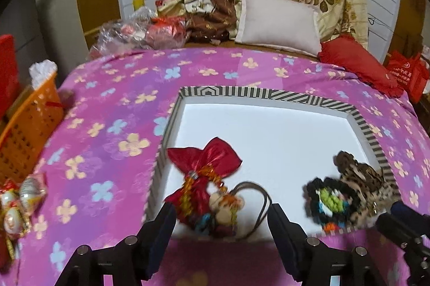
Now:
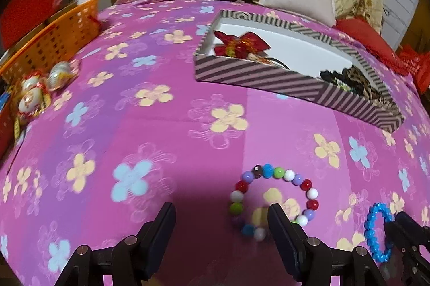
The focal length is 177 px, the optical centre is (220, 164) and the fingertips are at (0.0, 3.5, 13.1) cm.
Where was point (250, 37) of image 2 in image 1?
[216, 152]
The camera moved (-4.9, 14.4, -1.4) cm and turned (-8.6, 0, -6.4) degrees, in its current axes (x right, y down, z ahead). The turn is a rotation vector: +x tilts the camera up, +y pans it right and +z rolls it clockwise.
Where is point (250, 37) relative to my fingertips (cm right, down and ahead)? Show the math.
Match in image 1: (216, 152)
Lens distortion: too large to triangulate
Depth ~ 20.8 cm
Right of the camera ~ 4.3 cm
Down from the camera ~ -18.6 cm
From the fingertips = (right, down, depth) - fingertips = (4.3, -18.6, 20.8) - (0.0, 3.5, 13.1) = (4.3, -22.1, 7.7) cm
Between the fingers? no
